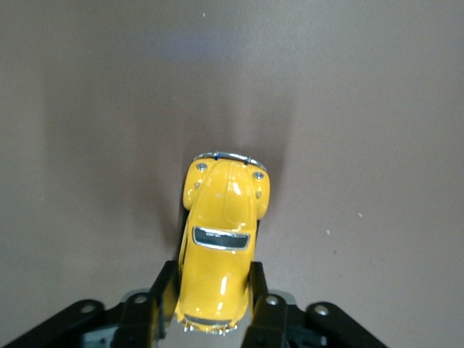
Prompt: Looking at the picture, what's the actual width of the yellow beetle car?
(A) 1.5 inches
(B) 2.9 inches
Response: A

Prompt: What length does the yellow beetle car have?
(A) 3.7 inches
(B) 7.7 inches
Response: A

